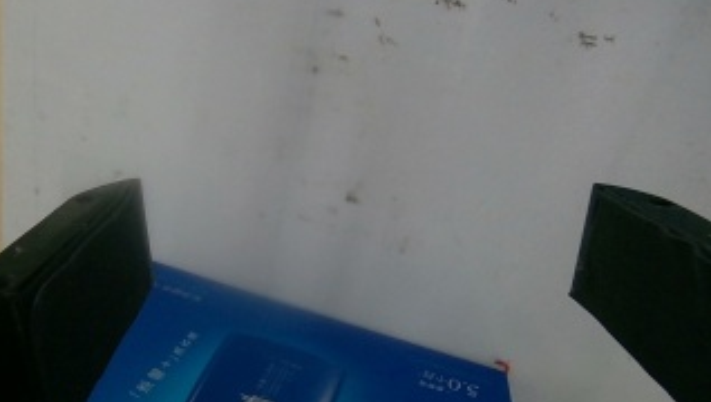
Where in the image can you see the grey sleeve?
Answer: I can't spot any grey sleeve.
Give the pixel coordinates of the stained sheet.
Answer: column 376, row 106
